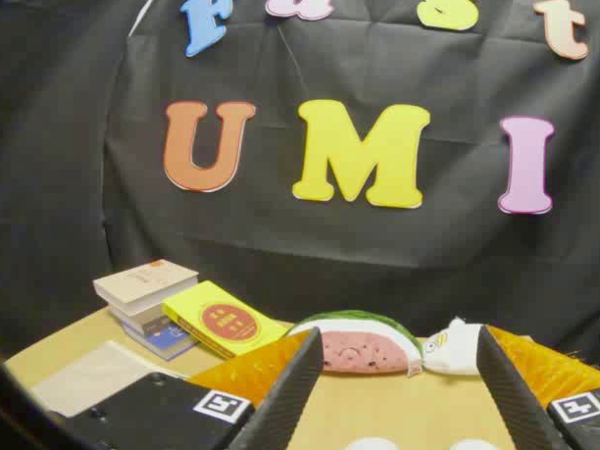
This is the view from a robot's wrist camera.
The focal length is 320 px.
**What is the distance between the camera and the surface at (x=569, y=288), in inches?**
~26.3 in.

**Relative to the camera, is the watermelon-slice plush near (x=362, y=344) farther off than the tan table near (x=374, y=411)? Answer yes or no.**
Yes.

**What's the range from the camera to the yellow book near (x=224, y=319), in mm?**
~693 mm.

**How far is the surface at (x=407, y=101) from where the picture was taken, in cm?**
~74.3 cm.

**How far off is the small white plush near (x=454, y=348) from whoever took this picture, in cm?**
~52.2 cm.

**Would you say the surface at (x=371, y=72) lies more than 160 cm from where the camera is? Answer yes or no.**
No.

